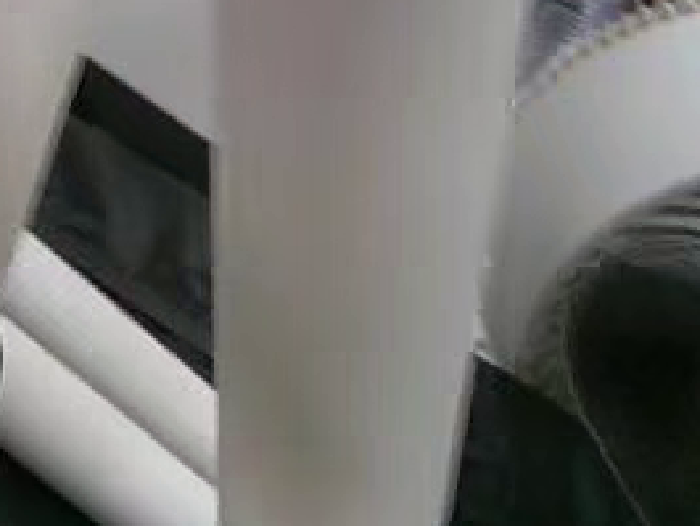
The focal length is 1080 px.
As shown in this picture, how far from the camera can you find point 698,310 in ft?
0.299

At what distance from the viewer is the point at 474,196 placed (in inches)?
2.63

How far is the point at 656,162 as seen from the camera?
0.519 meters

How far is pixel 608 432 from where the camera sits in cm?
10.2

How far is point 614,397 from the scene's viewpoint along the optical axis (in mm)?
101

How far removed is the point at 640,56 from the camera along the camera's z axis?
548 millimetres

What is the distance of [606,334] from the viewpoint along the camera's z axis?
102 mm

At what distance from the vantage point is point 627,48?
0.554 metres

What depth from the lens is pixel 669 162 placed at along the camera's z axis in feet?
1.697
